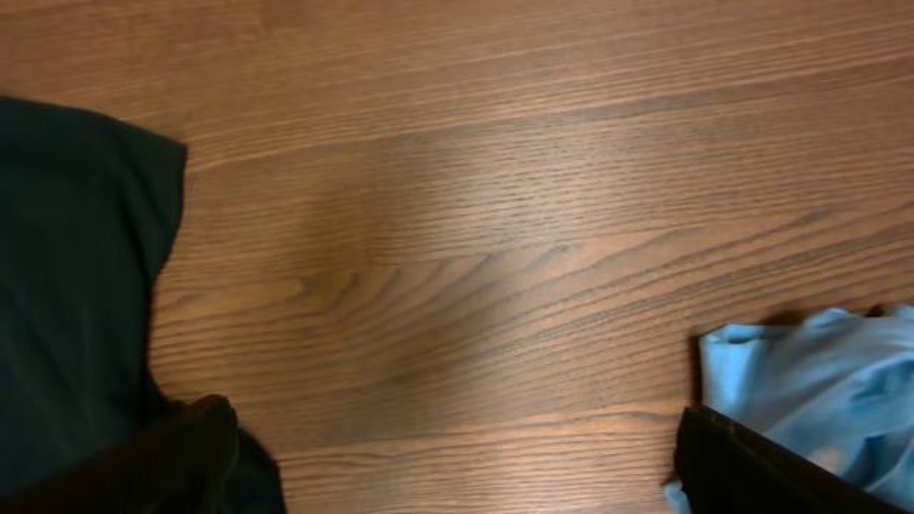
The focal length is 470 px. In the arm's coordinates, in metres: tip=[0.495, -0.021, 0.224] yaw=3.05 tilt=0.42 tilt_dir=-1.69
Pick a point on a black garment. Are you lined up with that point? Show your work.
Black garment: at (90, 170)
Spot straight below the gripper: (453, 295)
Offset right in the picture ~ -0.245 m
Offset up in the picture ~ 0.083 m
Picture right, in the arm's axes = (cos(yaw), sin(yaw)) = (cos(3.05), sin(3.05)) = (-0.996, 0.091)
Picture up, in the arm's axes = (-sin(yaw), cos(yaw)) = (-0.091, -0.996)
Move = offset right * picture right + offset up * picture up = -0.245 * (-0.996, 0.091) + 0.083 * (-0.091, -0.996) = (0.236, -0.105) m
New position = tip + move = (0.495, -0.021) + (0.236, -0.105) = (0.731, -0.126) m
Length of the move = sqrt(0.236**2 + (-0.105)**2) = 0.258 m
Lined up (within 0.02 m)? 0.258 >= 0.02, so no
